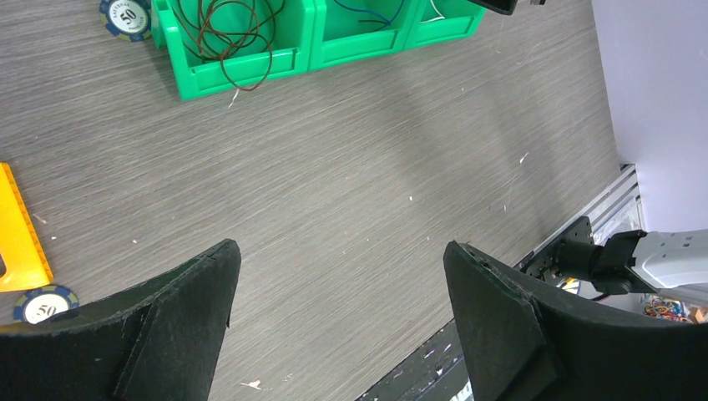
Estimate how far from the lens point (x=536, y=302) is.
3.2 inches from the camera.

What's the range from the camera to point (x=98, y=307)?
About 3.1 inches from the camera.

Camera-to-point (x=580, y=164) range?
Roughly 26.0 inches.

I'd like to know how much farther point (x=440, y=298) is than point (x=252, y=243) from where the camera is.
5.3 inches farther.

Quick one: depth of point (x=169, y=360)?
Approximately 3.5 inches.

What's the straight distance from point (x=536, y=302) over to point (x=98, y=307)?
Approximately 3.8 inches.

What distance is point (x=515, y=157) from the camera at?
The depth is 22.3 inches.

